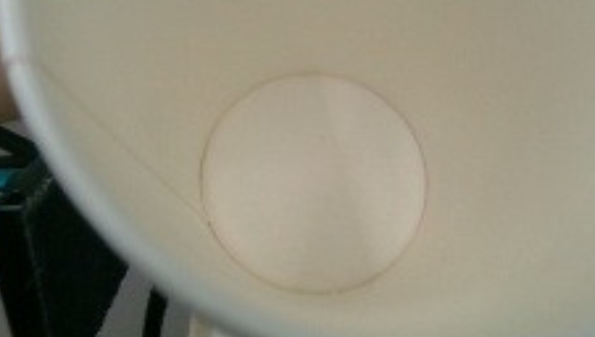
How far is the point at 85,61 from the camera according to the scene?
8.7cm

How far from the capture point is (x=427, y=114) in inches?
5.30

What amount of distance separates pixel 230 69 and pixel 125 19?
0.045 m

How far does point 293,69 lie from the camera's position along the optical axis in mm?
142

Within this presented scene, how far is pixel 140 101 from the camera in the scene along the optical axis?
10.1 centimetres

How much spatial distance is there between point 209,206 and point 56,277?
0.063 metres

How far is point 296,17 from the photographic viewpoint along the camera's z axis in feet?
0.424

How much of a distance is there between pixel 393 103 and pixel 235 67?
0.040 m

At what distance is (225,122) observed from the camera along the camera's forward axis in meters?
0.141

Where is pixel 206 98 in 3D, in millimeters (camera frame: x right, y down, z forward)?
(-21, -16, 131)

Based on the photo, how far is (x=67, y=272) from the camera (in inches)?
3.00

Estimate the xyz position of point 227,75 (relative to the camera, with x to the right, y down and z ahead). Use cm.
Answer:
(-1.6, -2.2, 13.2)

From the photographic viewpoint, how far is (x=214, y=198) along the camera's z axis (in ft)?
0.448

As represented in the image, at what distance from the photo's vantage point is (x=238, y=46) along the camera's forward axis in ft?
0.420

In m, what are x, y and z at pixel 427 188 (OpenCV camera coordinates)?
(0.031, 0.005, 0.136)
